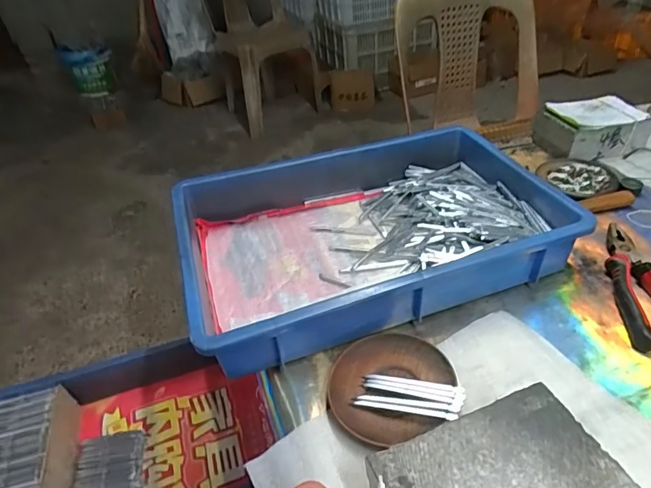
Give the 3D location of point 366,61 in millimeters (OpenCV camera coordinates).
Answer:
(188, -831, 2094)

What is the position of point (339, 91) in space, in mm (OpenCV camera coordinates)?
(68, -734, 2218)

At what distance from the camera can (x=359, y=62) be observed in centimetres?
208.1

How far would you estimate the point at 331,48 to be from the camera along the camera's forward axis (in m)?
2.054

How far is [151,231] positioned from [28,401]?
0.989m

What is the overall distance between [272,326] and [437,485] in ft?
0.601

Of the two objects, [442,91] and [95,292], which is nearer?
[442,91]

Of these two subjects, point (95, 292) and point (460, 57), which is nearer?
point (460, 57)

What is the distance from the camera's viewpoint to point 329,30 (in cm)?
197.7

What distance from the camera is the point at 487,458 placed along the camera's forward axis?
12.43 inches

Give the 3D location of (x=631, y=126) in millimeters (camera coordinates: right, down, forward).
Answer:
(479, -183, 694)

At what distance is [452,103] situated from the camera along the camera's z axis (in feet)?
3.952

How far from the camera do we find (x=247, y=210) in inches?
26.02

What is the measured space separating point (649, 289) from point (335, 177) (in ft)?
1.350

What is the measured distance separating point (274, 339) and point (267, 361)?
3.6 centimetres

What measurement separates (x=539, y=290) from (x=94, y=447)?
26.73 inches

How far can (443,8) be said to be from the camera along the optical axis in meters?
0.991

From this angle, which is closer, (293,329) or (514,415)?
(514,415)

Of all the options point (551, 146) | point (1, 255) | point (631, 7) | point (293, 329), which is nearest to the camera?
point (293, 329)

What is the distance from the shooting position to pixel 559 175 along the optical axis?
67.9 centimetres

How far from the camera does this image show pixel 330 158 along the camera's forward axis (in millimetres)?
639

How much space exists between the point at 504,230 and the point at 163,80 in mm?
2579

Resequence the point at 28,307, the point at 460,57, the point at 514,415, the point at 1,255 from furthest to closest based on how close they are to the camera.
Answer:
the point at 1,255, the point at 28,307, the point at 460,57, the point at 514,415
